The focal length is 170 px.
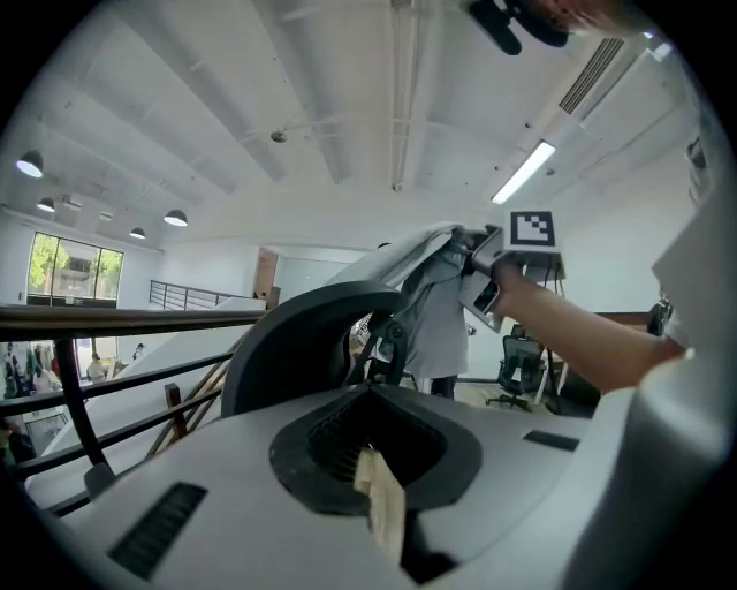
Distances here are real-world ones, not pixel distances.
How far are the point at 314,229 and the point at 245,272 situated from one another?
1.96 meters

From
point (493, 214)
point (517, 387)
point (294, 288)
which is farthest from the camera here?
point (294, 288)

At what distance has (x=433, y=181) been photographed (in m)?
2.66

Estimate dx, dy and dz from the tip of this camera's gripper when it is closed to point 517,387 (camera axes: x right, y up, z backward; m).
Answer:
(1.794, -1.024, -1.458)

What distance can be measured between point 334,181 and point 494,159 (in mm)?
2752

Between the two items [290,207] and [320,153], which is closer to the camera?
[320,153]

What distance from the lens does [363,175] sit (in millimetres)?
2920

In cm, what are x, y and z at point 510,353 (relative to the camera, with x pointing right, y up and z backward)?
(174.0, -66.9, -171.6)

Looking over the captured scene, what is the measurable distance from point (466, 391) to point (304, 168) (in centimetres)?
517.8

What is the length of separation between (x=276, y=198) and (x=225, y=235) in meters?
1.67

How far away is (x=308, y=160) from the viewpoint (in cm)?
263.1

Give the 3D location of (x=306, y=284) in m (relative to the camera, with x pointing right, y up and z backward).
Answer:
(-1.731, 0.405, -4.797)

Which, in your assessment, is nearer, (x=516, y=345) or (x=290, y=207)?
(x=516, y=345)

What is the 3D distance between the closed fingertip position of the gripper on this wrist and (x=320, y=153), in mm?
3323

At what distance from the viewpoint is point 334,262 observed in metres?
4.65

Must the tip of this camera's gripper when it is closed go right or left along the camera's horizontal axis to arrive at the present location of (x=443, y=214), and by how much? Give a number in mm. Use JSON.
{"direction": "right", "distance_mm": 1406}

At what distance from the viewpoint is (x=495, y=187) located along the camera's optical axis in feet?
7.50

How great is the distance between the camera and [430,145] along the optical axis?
1.92 m

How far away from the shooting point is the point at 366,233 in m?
3.10

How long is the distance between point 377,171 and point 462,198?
5.561ft

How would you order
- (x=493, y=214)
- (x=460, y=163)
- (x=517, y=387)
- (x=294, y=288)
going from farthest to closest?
(x=294, y=288), (x=493, y=214), (x=460, y=163), (x=517, y=387)

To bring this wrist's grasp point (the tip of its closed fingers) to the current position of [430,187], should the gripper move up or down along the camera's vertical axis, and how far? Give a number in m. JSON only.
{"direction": "up", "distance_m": 2.131}

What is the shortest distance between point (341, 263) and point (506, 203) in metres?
3.98

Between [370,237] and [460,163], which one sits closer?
[460,163]

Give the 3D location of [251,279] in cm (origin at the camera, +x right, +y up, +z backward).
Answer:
(-263.5, 42.9, -352.2)

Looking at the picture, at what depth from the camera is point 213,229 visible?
3510 mm

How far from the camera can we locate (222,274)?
360.5 centimetres
